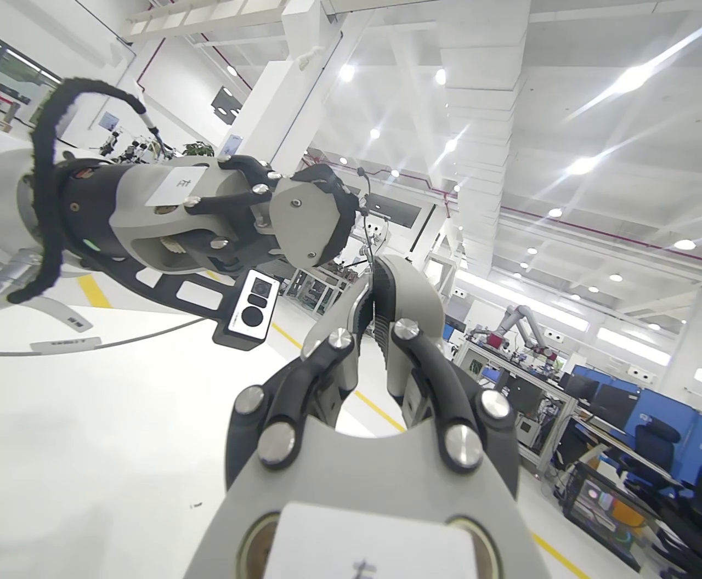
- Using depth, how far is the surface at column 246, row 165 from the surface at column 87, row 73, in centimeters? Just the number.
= 808.7
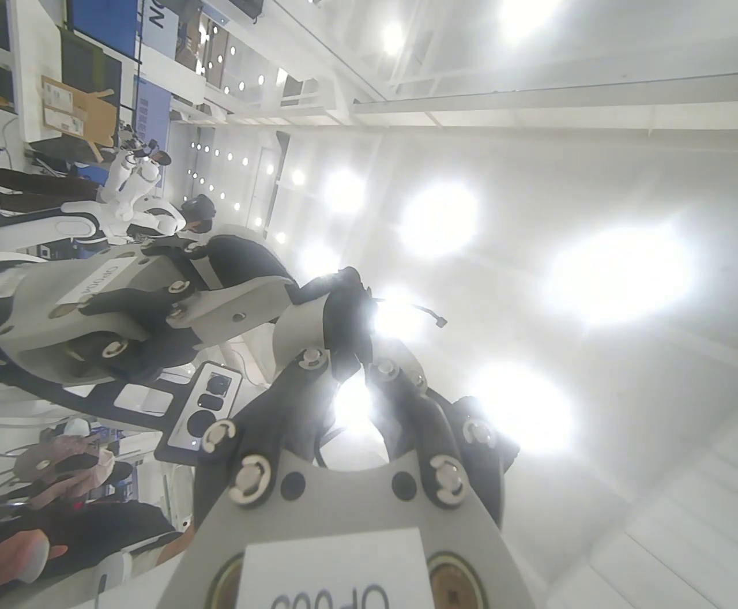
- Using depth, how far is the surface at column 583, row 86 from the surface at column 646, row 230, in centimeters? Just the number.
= 185.4
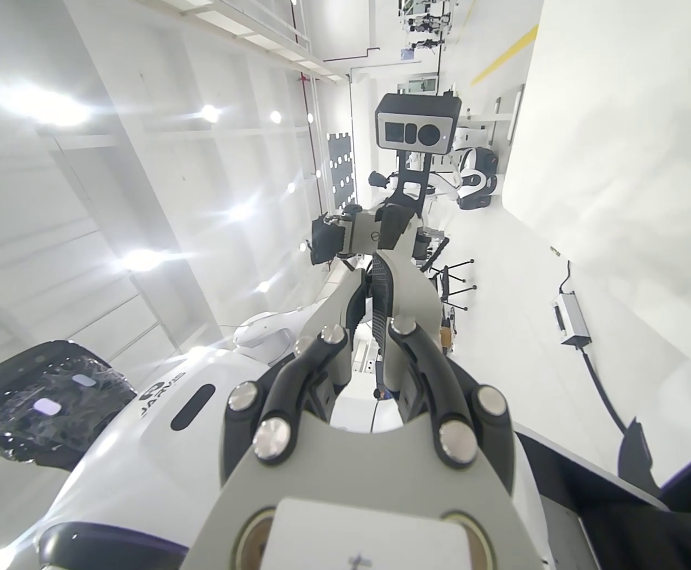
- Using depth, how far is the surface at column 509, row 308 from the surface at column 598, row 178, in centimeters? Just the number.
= 219.9
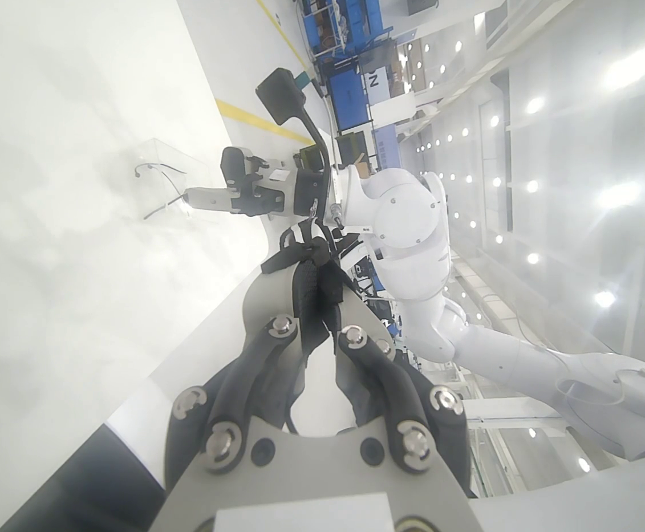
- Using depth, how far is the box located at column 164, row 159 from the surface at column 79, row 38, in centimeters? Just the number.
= 13.3
